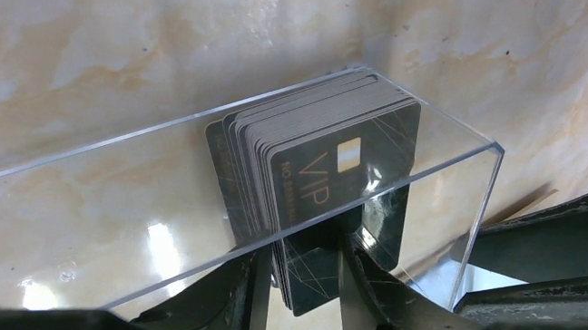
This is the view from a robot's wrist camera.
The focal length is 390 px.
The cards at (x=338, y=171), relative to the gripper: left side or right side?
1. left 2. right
2
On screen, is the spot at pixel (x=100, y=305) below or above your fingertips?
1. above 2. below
2
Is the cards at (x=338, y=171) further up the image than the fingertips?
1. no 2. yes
2
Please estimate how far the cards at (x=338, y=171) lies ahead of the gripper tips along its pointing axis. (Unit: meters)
0.006 meters.
